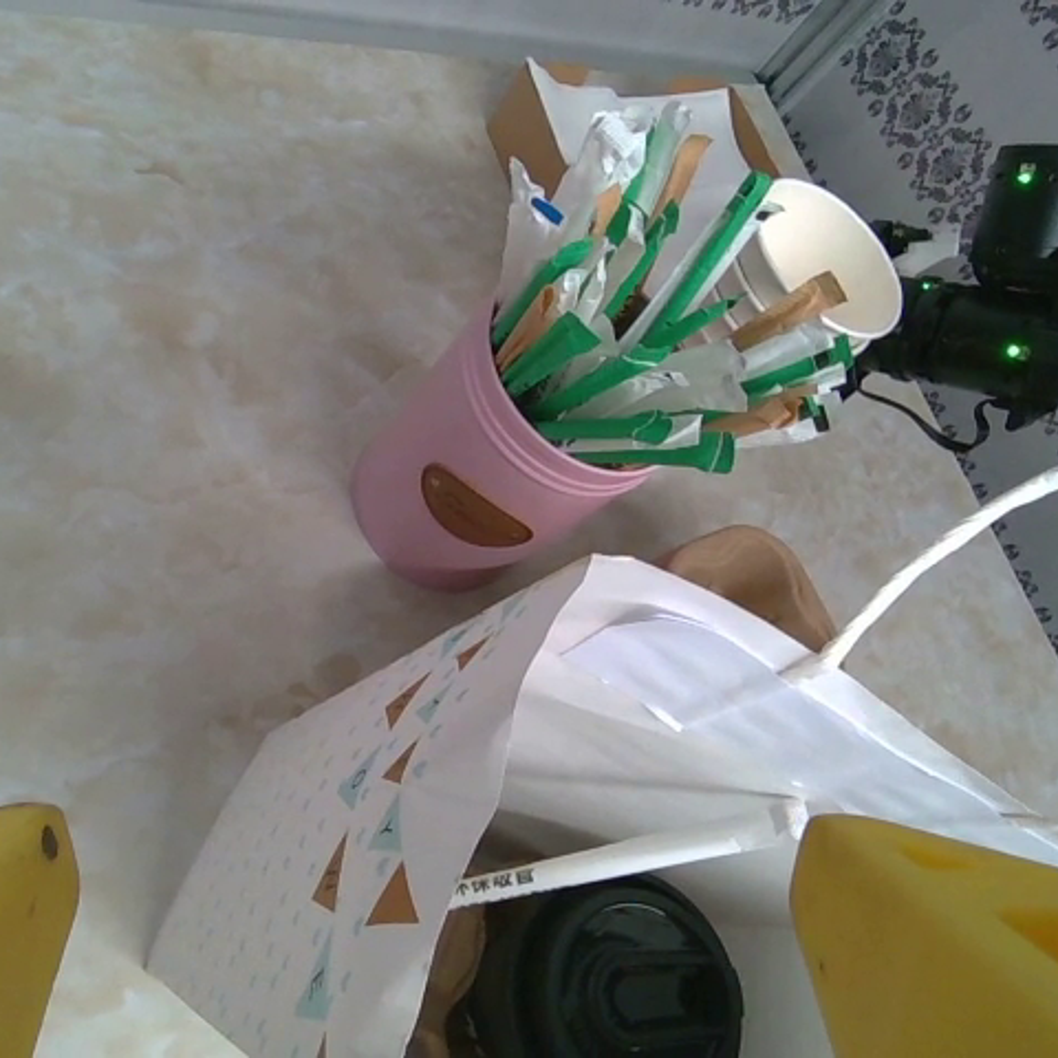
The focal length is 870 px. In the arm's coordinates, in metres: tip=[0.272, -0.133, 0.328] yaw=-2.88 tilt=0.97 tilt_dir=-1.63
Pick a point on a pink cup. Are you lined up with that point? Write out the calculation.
Pink cup: at (459, 490)
Going straight down, the gripper lands at: (105, 915)
Offset right in the picture ≈ 0.111 m
Offset up in the picture ≈ 0.173 m
Picture right, in the arm's axes = (cos(yaw), sin(yaw)) = (cos(-2.88), sin(-2.88)) = (-0.966, -0.259)
Picture up, in the arm's axes = (-sin(yaw), cos(yaw)) = (0.259, -0.966)
Move = offset right × picture right + offset up × picture up = 0.111 × (-0.966, -0.259) + 0.173 × (0.259, -0.966) = (-0.062, -0.196) m
New position = tip + move = (0.272, -0.133) + (-0.062, -0.196) = (0.210, -0.329) m
Length of the move = √((-0.062)² + (-0.196)²) = 0.206 m
Lined up (within 0.02 m)? 0.206 ≥ 0.02, so no
